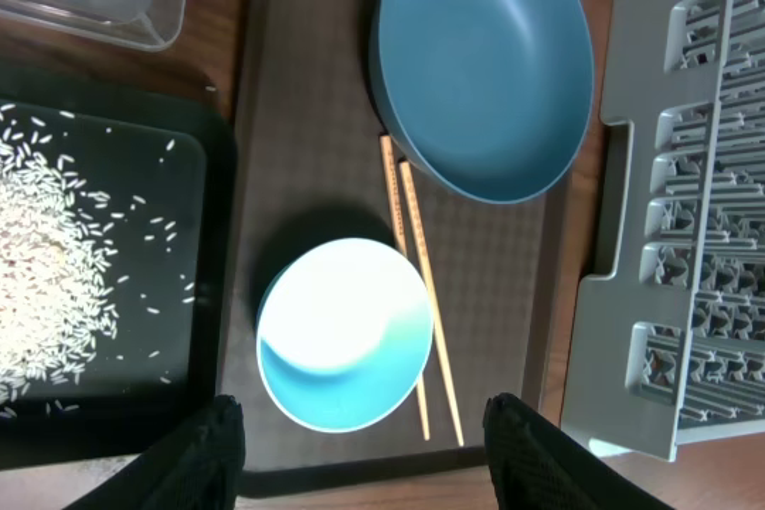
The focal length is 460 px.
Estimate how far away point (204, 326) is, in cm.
28.0
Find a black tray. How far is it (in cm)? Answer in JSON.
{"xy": [135, 408], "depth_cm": 27.1}
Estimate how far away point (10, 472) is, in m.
0.248
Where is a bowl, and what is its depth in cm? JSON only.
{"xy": [346, 312], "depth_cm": 32.8}
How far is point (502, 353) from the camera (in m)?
0.410
